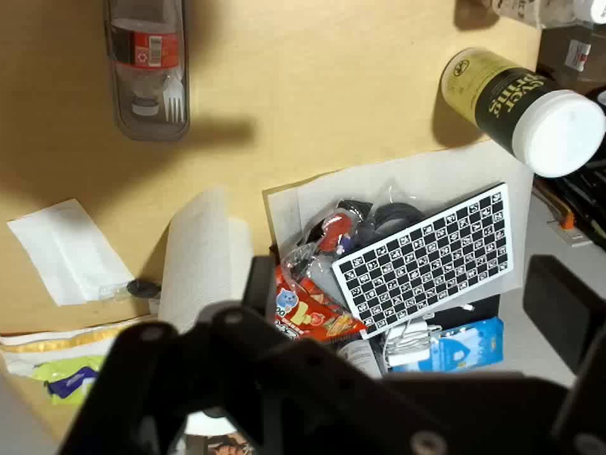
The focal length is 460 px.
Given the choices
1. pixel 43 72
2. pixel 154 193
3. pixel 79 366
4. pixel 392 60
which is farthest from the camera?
pixel 79 366

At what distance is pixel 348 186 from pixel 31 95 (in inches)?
16.29

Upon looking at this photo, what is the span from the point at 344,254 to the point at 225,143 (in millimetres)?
228

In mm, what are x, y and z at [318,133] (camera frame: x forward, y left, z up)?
(630, -21, 129)

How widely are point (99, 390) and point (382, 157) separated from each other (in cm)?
61.2

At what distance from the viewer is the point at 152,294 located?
0.716m

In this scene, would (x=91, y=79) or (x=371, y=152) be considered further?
(x=371, y=152)

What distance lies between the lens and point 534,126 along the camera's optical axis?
1.456ft

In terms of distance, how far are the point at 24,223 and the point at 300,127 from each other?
39.2cm

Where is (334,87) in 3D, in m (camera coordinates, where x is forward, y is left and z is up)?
(0.599, -0.042, 0.181)

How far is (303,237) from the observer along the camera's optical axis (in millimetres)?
672

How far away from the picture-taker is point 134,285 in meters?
0.706

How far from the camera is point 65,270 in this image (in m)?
0.682

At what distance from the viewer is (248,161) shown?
0.637m

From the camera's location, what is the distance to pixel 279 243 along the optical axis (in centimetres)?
69.7

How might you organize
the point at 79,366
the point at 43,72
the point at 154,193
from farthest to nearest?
1. the point at 79,366
2. the point at 154,193
3. the point at 43,72

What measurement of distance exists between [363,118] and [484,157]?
0.683 ft

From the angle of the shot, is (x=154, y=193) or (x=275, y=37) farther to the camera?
(x=154, y=193)

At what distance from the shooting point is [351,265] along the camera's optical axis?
679 mm

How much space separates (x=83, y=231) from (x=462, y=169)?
0.559 m

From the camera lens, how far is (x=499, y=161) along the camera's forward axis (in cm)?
70.5

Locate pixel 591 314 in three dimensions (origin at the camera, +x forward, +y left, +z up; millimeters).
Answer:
(123, -78, -23)

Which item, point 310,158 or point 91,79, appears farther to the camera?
point 310,158
